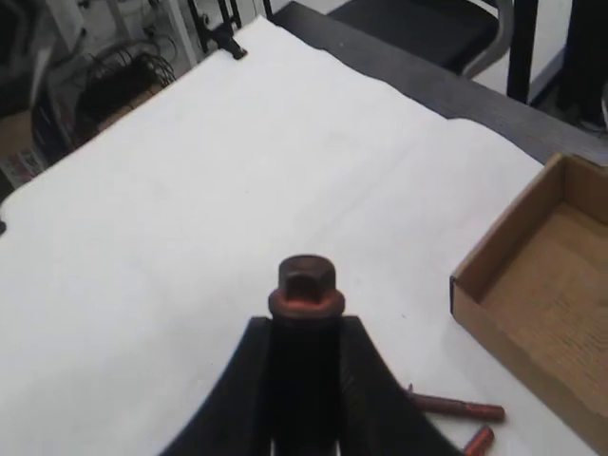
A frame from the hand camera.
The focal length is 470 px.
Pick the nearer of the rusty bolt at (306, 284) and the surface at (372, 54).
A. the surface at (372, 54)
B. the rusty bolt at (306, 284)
B

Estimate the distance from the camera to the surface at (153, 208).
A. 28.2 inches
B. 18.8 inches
B

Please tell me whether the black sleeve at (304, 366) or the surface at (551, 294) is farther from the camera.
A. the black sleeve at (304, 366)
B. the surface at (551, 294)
B

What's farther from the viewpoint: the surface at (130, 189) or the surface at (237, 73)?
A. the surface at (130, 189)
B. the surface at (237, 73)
B

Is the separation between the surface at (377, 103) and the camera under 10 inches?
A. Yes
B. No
B

